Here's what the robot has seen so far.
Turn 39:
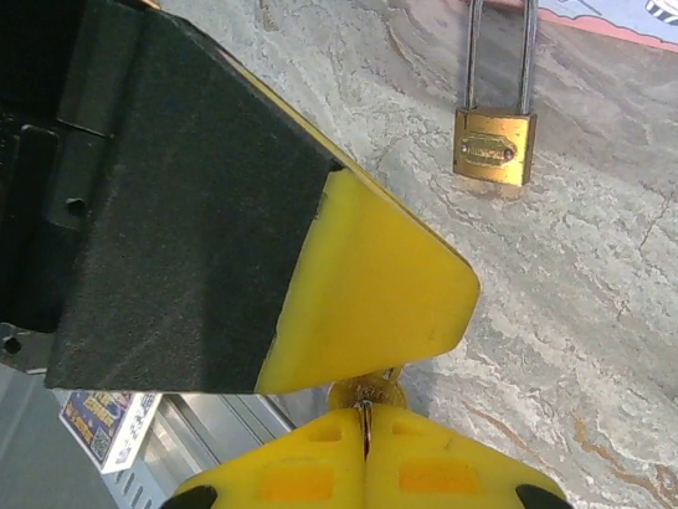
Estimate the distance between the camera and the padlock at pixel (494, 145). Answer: 0.177 meters from the camera.
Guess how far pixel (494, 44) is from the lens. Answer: Its depth is about 0.199 meters.
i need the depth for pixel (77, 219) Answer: Maybe 0.071 meters.
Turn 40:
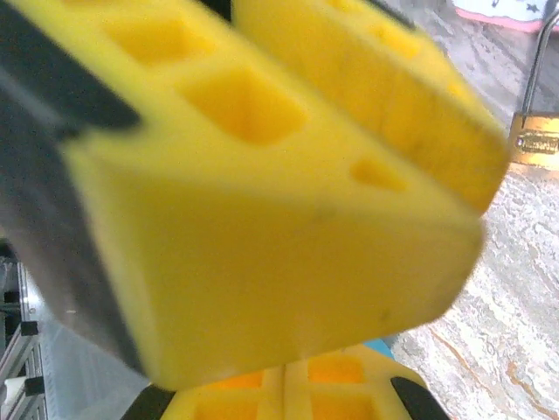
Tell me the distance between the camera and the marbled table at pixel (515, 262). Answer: Looks like 0.183 meters.
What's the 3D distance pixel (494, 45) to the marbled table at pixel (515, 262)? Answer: Close to 0.132 meters.
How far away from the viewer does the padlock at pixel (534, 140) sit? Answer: The padlock at pixel (534, 140) sits about 0.172 meters away.
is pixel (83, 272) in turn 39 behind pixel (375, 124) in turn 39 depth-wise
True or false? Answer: false
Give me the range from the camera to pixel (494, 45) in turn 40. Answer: 0.207 meters or so.
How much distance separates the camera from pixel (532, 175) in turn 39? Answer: Approximately 0.185 meters.
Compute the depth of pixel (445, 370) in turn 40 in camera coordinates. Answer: It's 0.196 meters away.
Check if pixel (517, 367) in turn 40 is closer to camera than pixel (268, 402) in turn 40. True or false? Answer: false
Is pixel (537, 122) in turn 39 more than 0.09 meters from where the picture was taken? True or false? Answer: true
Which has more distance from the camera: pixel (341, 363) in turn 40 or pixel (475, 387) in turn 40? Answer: Pixel (475, 387) in turn 40 sits farther back.
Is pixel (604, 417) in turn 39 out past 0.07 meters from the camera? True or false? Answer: true
